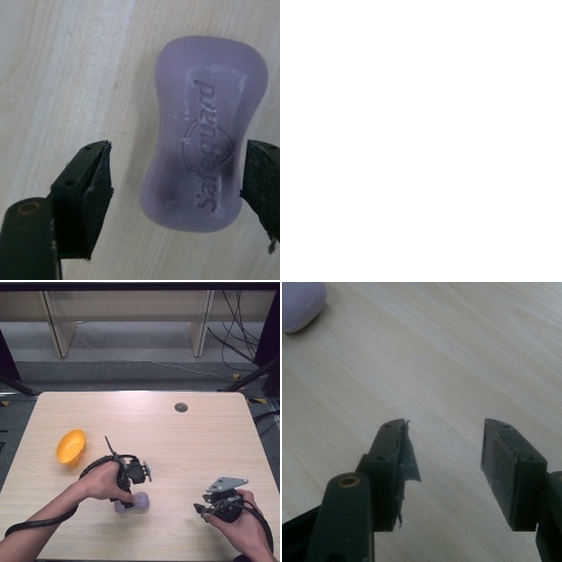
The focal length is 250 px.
Prompt: Checking: how far is the spot at [189, 98] from my camera right now? Write numbers in words.
Response: Ten centimetres

Prompt: Checking: how far is the purple soap bar at pixel [205, 132] from my camera right now? Write numbers in words.
Response: Ten centimetres

Prompt: Checking: how far is the spot at [95, 85] from my camera right now? Write numbers in words.
Response: Fourteen centimetres

